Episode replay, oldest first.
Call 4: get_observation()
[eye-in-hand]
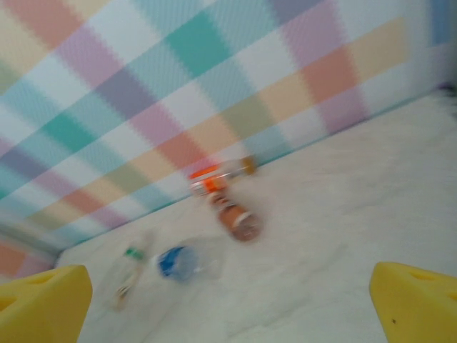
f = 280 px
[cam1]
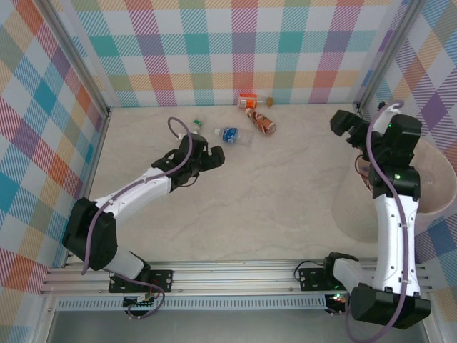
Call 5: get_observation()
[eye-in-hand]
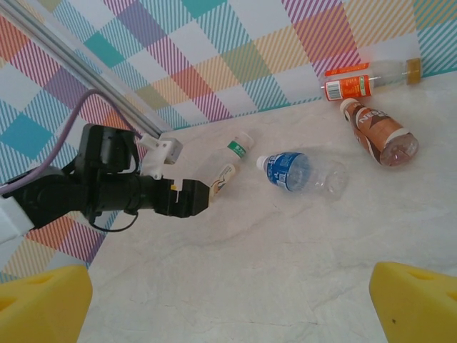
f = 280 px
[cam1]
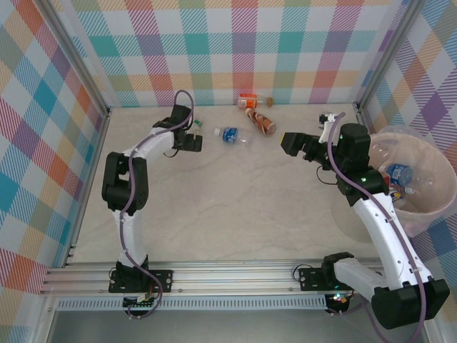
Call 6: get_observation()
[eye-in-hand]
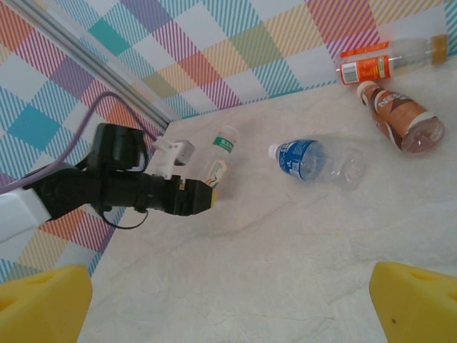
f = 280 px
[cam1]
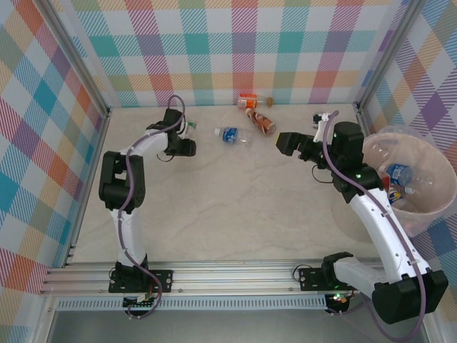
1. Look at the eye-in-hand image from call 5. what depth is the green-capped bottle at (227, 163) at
615 millimeters.
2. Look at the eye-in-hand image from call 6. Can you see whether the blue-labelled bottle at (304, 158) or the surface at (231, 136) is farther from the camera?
That's the surface at (231, 136).
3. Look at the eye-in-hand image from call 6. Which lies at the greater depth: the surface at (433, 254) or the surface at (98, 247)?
The surface at (98, 247) is more distant.
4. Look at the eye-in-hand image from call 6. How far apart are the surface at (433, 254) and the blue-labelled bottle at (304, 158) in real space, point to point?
Estimated: 202 millimeters.
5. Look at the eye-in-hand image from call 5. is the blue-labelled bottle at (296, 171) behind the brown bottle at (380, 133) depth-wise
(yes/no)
Yes
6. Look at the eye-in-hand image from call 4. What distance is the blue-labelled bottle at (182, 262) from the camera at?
About 556 millimeters.
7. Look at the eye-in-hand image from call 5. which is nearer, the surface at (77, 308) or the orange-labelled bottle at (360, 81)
The nearer one is the surface at (77, 308).
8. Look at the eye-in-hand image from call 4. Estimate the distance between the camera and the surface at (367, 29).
466 millimeters.
